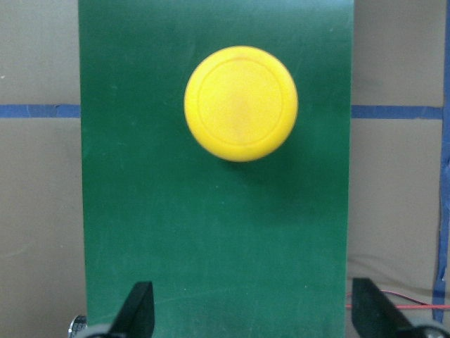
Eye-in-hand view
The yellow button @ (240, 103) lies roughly 0.088 m from the fingertips.
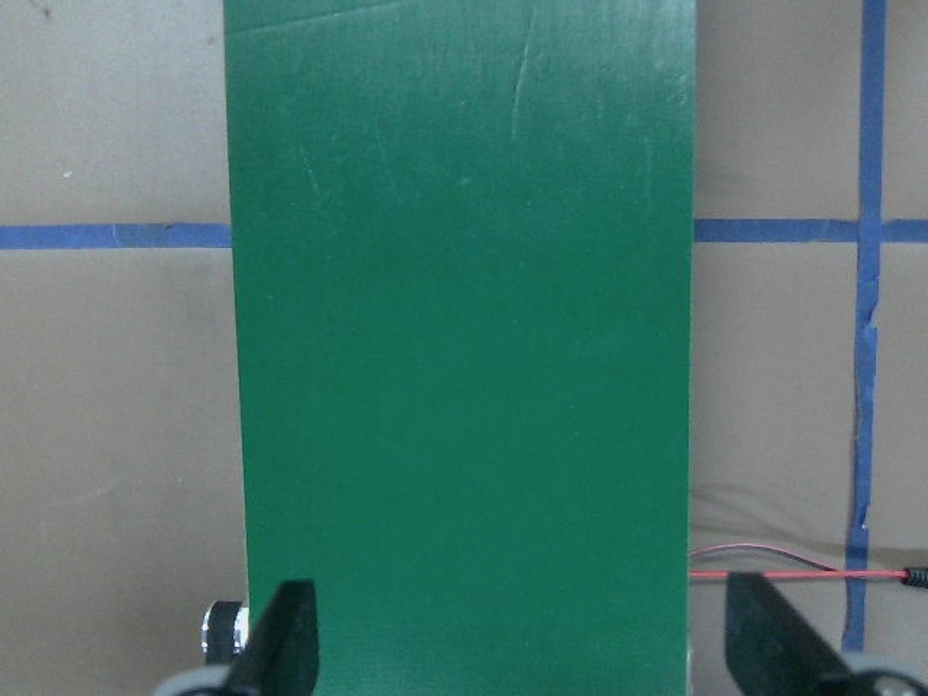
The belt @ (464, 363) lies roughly 0.082 m from the fingertips.
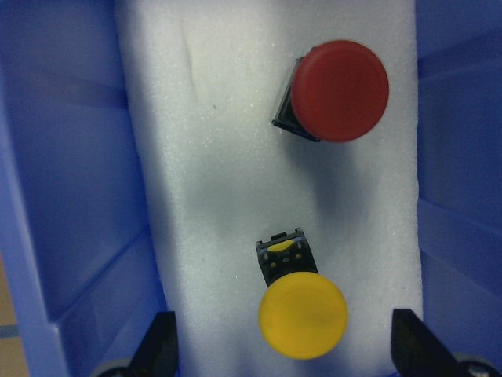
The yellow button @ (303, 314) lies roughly 0.014 m from the fingertips.
